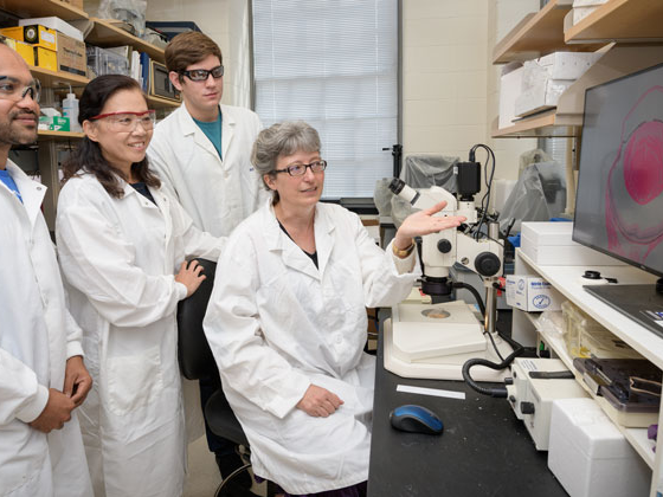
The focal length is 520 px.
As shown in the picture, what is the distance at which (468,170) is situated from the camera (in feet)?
5.20

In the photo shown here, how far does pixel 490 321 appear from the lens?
5.00 ft

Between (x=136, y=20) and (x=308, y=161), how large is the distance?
2430 millimetres

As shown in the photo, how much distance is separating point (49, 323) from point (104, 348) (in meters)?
0.27

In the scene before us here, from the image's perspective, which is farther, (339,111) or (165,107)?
(339,111)

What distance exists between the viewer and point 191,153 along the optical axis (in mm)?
1952

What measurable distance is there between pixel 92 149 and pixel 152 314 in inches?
21.2

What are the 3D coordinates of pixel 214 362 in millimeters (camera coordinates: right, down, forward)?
(-363, 354, 1591)

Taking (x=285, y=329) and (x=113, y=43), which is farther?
(x=113, y=43)

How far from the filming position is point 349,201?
4422mm

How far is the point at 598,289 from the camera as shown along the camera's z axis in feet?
3.49

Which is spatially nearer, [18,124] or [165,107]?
[18,124]

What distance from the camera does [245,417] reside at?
1.41 meters

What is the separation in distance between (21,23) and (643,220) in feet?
8.82

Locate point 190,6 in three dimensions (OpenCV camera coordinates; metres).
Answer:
(-1.13, -1.93, 4.09)

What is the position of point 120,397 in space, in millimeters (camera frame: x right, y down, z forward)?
(-590, 414, 1414)

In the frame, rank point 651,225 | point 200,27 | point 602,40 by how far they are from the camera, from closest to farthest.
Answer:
1. point 651,225
2. point 602,40
3. point 200,27

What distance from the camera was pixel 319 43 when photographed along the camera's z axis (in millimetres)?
4440

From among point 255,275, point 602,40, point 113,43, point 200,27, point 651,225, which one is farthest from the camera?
point 200,27

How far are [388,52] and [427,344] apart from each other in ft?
11.6

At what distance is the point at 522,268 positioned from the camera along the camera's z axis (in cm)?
149

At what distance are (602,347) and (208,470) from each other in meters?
1.77

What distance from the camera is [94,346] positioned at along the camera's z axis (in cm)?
144
